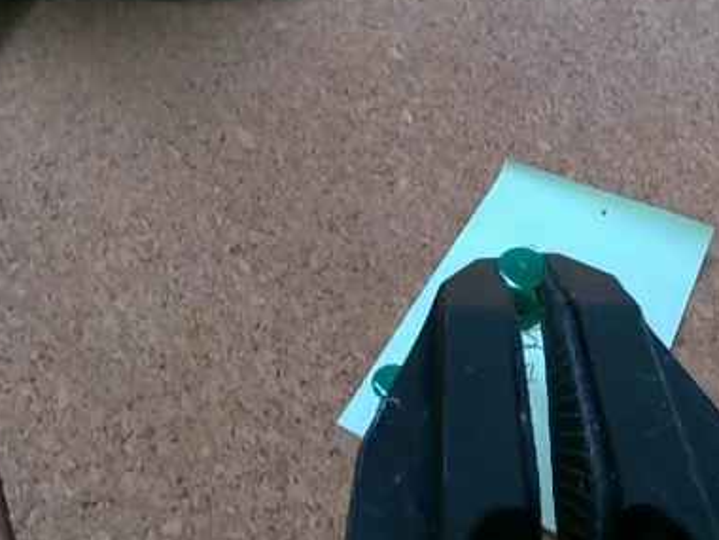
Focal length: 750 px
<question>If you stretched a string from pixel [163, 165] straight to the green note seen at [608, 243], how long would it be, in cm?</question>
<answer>10.6 centimetres</answer>
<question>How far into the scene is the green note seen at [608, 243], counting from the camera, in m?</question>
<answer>0.163 metres</answer>
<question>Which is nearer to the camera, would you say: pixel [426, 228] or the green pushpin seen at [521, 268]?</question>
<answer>the green pushpin seen at [521, 268]</answer>
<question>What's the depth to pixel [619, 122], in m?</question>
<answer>0.185 metres</answer>
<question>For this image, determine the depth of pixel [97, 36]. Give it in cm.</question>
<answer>21.7 centimetres</answer>
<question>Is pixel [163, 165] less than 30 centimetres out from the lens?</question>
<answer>yep</answer>
